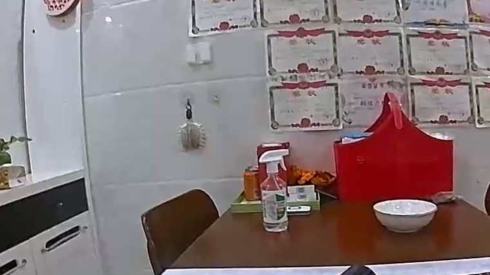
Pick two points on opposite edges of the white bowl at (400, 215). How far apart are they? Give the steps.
Physical span ≈ 15.2 cm
Opposite edges: (376, 215), (434, 215)
Span in pixels = 434 - 376 = 58 px
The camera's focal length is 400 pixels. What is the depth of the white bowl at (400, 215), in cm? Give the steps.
Depth = focal length * physical span / span in pixels = 400 * 15.2 / 58 = 104.8 cm
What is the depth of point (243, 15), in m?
1.463
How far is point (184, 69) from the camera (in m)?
1.524
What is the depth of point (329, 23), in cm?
144.5
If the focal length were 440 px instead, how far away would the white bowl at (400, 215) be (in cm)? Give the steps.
Depth = focal length * physical span / span in pixels = 440 * 15.2 / 58 = 115.3 cm
